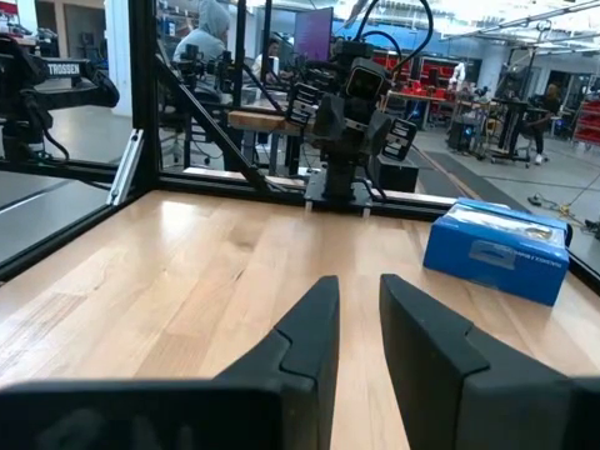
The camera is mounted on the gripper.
the depth at the blue-and-black package at (498, 254)? No need to be exact. Use a full sentence.
Looking through the camera, the blue-and-black package at (498, 254) is about 0.50 m away.
Give me the depth of point (325, 314). No need to be exact. Use a full sentence.
Measured from the camera, point (325, 314) is 0.08 m away.
Range to point (401, 158)? No need to be exact. Use a full sentence.
From the viewpoint of this photo, point (401, 158) is 0.59 m away.
I'd like the distance from the camera to point (360, 161). No need to be exact. Use a full sentence.
Measured from the camera, point (360, 161) is 0.74 m away.
Distance from camera to point (156, 244): does it exceed 0.26 m? (yes/no)
yes
Depth reading at point (459, 396)? No need to be exact. Use a full sentence.
Point (459, 396) is at a depth of 0.06 m.
